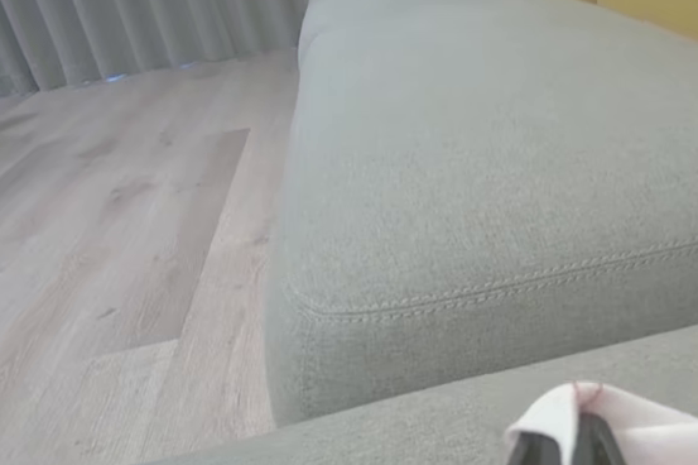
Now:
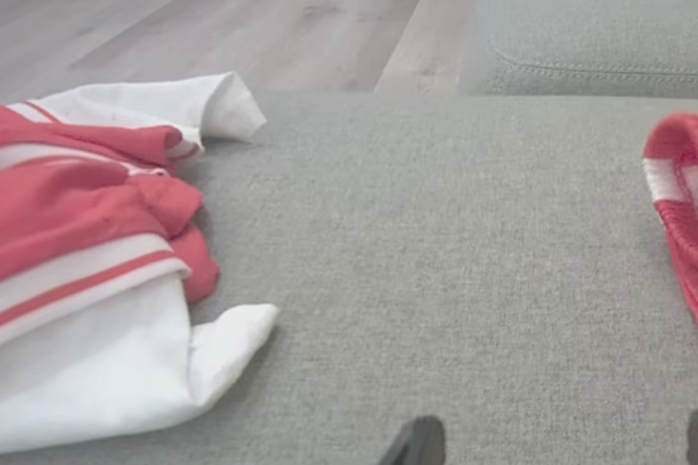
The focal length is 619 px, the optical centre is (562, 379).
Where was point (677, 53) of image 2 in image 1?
[543, 247]
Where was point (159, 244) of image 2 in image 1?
out of view
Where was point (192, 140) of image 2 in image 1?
out of view
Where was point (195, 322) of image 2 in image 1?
out of view
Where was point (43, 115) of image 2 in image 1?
out of view
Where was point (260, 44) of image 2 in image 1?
[60, 249]
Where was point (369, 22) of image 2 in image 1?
[186, 192]
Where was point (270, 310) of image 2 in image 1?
out of view
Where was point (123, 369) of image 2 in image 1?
out of view
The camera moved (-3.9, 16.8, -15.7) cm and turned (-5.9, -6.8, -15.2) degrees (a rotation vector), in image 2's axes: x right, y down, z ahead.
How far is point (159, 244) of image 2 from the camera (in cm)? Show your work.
Match in image 1: out of view, so can't triangulate
Estimated depth ≈ 19.9 cm
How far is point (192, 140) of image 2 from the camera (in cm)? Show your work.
Match in image 1: out of view, so can't triangulate
Estimated depth ≈ 27.9 cm
